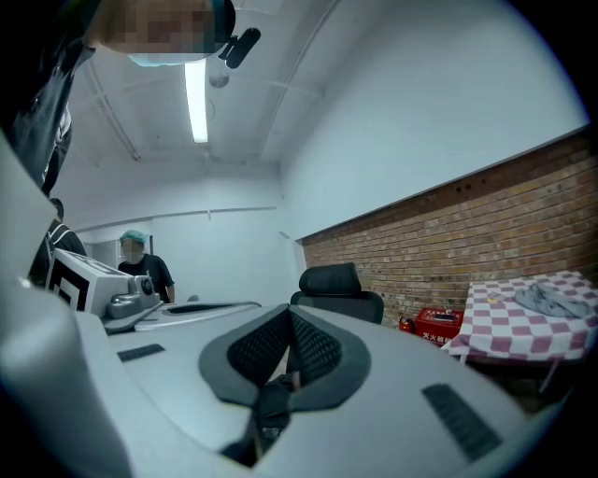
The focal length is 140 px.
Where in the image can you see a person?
(140, 258)

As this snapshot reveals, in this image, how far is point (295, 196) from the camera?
7.428 ft

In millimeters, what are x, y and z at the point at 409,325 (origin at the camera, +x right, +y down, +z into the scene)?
(951, 697, 819)

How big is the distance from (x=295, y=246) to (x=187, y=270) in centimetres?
183.4

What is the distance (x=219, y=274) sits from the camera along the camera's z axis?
203.8 cm

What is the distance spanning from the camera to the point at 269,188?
2568 millimetres

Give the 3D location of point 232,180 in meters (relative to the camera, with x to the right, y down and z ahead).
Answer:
(-1.040, -1.030, 2.322)

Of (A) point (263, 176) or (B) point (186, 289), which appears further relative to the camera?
(A) point (263, 176)

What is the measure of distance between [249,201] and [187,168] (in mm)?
1313

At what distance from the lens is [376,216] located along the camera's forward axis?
1.19m

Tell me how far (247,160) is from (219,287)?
2.35 meters

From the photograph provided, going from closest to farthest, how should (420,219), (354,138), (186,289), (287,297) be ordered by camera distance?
1. (420,219)
2. (354,138)
3. (186,289)
4. (287,297)

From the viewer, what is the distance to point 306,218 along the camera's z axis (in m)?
2.04

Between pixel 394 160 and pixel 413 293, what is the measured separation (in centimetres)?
106.2

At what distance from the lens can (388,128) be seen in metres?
0.79

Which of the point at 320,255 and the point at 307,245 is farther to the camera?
the point at 307,245

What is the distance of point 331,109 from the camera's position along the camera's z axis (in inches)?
48.82

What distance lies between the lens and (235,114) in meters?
1.54
